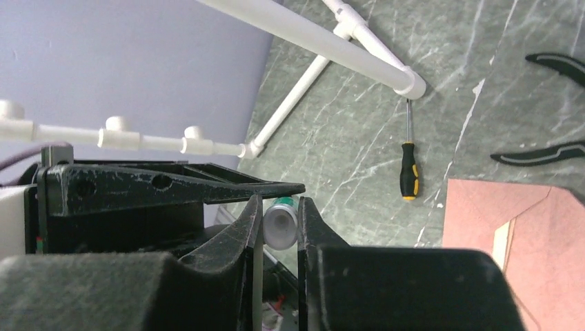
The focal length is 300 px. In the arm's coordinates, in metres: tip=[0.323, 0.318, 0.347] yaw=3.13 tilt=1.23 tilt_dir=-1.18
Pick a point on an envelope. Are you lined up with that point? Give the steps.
Envelope: pixel (517, 221)
Where the gripper would land, going straight down: (294, 202)
Error right in the image ≈ 0.022 m
Error up in the image ≈ -0.010 m
Image right, in the arm's axes = (cos(yaw), sin(yaw)) = (cos(3.13), sin(3.13)) = (-1.000, 0.012)
Image up, in the arm's axes = (-sin(yaw), cos(yaw)) = (-0.012, -1.000)
Move = error right * image right + error up * image up = 0.022 * (-1.000, 0.012) + (-0.010) * (-0.012, -1.000) = (-0.022, 0.010) m
Target = tip + move = (0.323, 0.318) + (-0.022, 0.010) = (0.301, 0.328) m
Distance to move = sqrt((-0.022)^2 + 0.010^2) = 0.024 m
Lined up (within 0.02 m)? 0.024 >= 0.02, so no
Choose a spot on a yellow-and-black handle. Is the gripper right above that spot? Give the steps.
Yellow-and-black handle: pixel (409, 172)
Where the gripper would land, going straight down: (294, 202)
Error right in the image ≈ -0.095 m (measured parallel to the ground, though from here the point appears right of the landing spot)
Error up in the image ≈ 0.058 m
Image right, in the arm's axes = (cos(yaw), sin(yaw)) = (cos(3.13), sin(3.13)) = (-1.000, 0.012)
Image up, in the arm's axes = (-sin(yaw), cos(yaw)) = (-0.012, -1.000)
Move = error right * image right + error up * image up = -0.095 * (-1.000, 0.012) + 0.058 * (-0.012, -1.000) = (0.094, -0.059) m
Target = tip + move = (0.323, 0.318) + (0.094, -0.059) = (0.417, 0.259) m
Distance to move = sqrt(0.094^2 + (-0.059)^2) = 0.111 m
Lined up (within 0.02 m)? 0.111 >= 0.02, so no
